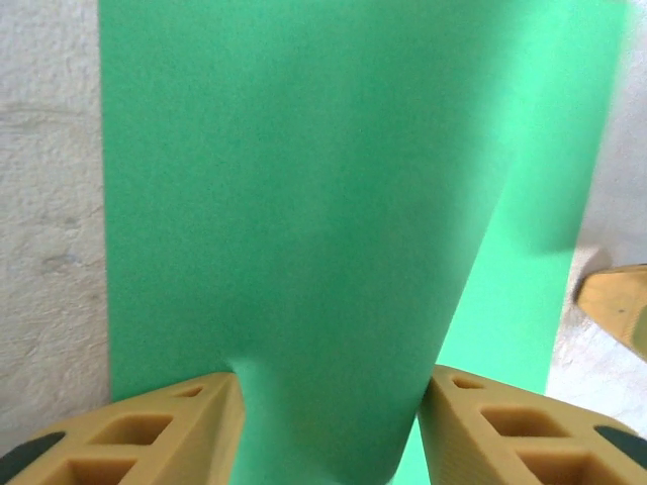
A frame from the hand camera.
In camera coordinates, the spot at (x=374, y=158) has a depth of 87mm.
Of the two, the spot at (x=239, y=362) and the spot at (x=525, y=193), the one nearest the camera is the spot at (x=239, y=362).
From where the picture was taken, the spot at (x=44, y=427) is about 71mm away.
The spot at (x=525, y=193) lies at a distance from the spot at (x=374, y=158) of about 66mm.
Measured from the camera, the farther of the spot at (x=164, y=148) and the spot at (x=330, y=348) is the spot at (x=330, y=348).
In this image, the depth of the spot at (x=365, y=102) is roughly 84mm.
